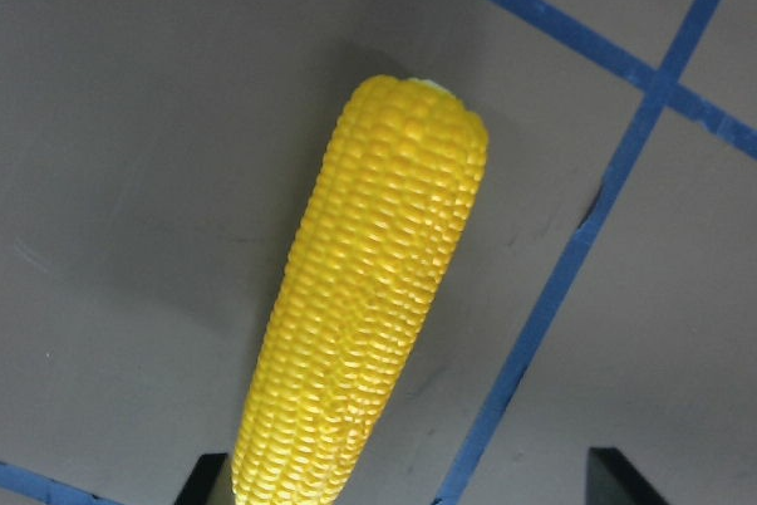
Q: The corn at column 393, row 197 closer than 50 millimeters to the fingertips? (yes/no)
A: No
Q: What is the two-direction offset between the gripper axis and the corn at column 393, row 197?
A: 2 millimeters left, then 73 millimeters up
